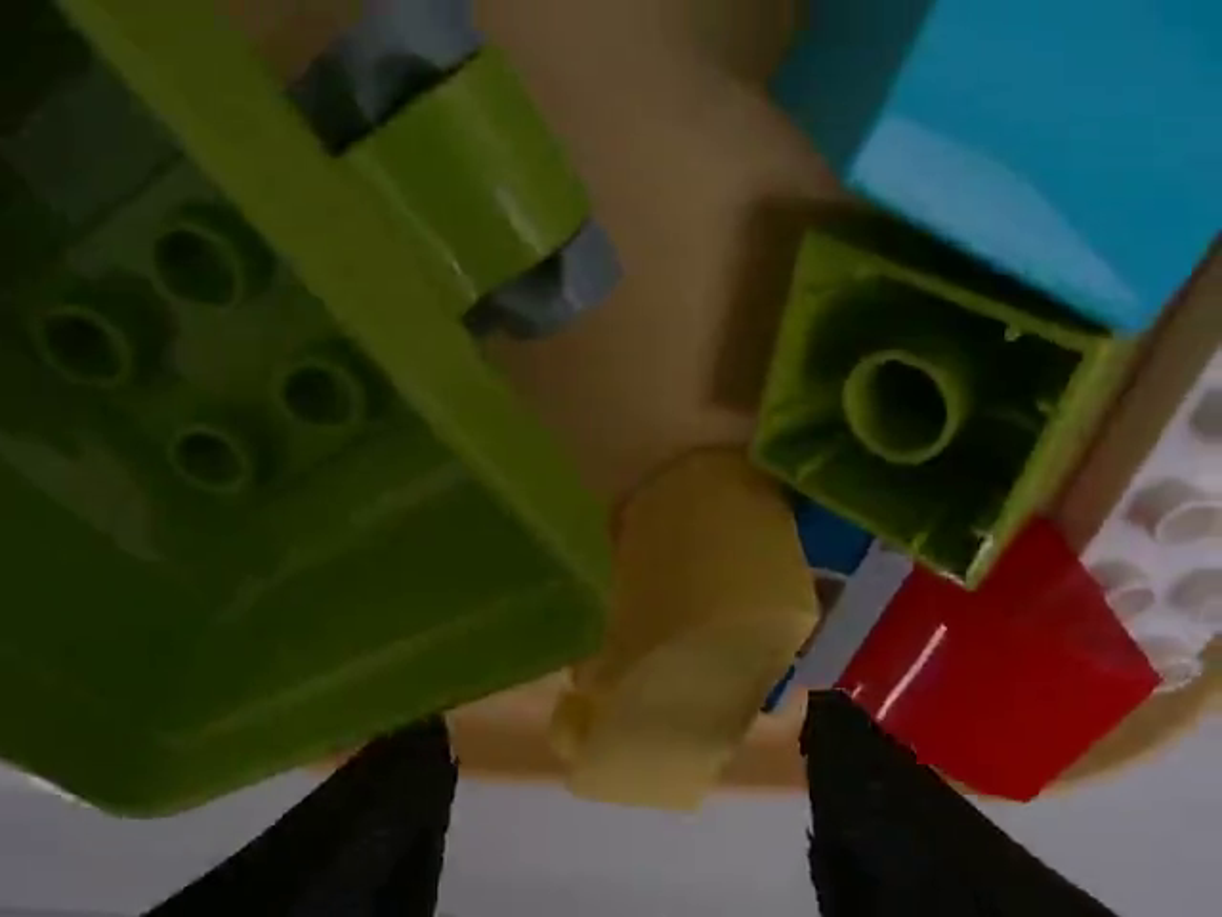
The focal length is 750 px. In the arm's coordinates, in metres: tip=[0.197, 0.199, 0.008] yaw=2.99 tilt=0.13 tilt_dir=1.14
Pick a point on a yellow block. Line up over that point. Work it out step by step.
Yellow block: at (692, 623)
Where the gripper would land: (632, 713)
Gap right in the image ≈ 0.007 m
Gap up in the image ≈ 0.015 m
Image right, in the arm's axes = (cos(yaw), sin(yaw)) = (cos(2.99), sin(2.99)) = (-0.989, 0.151)
Image up, in the arm's axes = (-sin(yaw), cos(yaw)) = (-0.151, -0.989)
Move = gap right × image right + gap up × image up = 0.007 × (-0.989, 0.151) + 0.015 × (-0.151, -0.989) = (-0.009, -0.014) m
New position = tip + move = (0.197, 0.199) + (-0.009, -0.014) = (0.188, 0.185) m
Distance to move = √((-0.009)² + (-0.014)²) = 0.017 m
Already lined up (within 0.02 m)? 0.017 < 0.02, so yes
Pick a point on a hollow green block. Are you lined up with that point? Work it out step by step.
Hollow green block: at (917, 409)
Where the gripper would land: (632, 713)
Gap right in the image ≈ 0.033 m
Gap up in the image ≈ 0.038 m
Image right, in the arm's axes = (cos(yaw), sin(yaw)) = (cos(2.99), sin(2.99)) = (-0.989, 0.151)
Image up, in the arm's axes = (-sin(yaw), cos(yaw)) = (-0.151, -0.989)
Move = gap right × image right + gap up × image up = 0.033 × (-0.989, 0.151) + 0.038 × (-0.151, -0.989) = (-0.038, -0.033) m
New position = tip + move = (0.197, 0.199) + (-0.038, -0.033) = (0.159, 0.166) m
Distance to move = √((-0.038)² + (-0.033)²) = 0.050 m
Lined up (within 0.02 m)? 0.050 ≥ 0.02, so no
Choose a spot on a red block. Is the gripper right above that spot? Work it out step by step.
Red block: at (1014, 658)
Where the gripper would land: (632, 713)
Gap right in the image ≈ 0.052 m
Gap up in the image ≈ 0.002 m
Image right, in the arm's axes = (cos(yaw), sin(yaw)) = (cos(2.99), sin(2.99)) = (-0.989, 0.151)
Image up, in the arm's axes = (-sin(yaw), cos(yaw)) = (-0.151, -0.989)
Move = gap right × image right + gap up × image up = 0.052 × (-0.989, 0.151) + 0.002 × (-0.151, -0.989) = (-0.052, 0.006) m
New position = tip + move = (0.197, 0.199) + (-0.052, 0.006) = (0.145, 0.205) m
Distance to move = √((-0.052)² + 0.006²) = 0.052 m
Lined up (within 0.02 m)? 0.052 ≥ 0.02, so no
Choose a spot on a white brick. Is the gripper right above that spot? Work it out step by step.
White brick: at (1180, 507)
Where the gripper would land: (632, 713)
Gap right in the image ≈ 0.079 m
Gap up in the image ≈ 0.016 m
Image right, in the arm's axes = (cos(yaw), sin(yaw)) = (cos(2.99), sin(2.99)) = (-0.989, 0.151)
Image up, in the arm's axes = (-sin(yaw), cos(yaw)) = (-0.151, -0.989)
Move = gap right × image right + gap up × image up = 0.079 × (-0.989, 0.151) + 0.016 × (-0.151, -0.989) = (-0.081, -0.004) m
New position = tip + move = (0.197, 0.199) + (-0.081, -0.004) = (0.116, 0.195) m
Distance to move = √((-0.081)² + (-0.004)²) = 0.081 m
Lined up (within 0.02 m)? 0.081 ≥ 0.02, so no
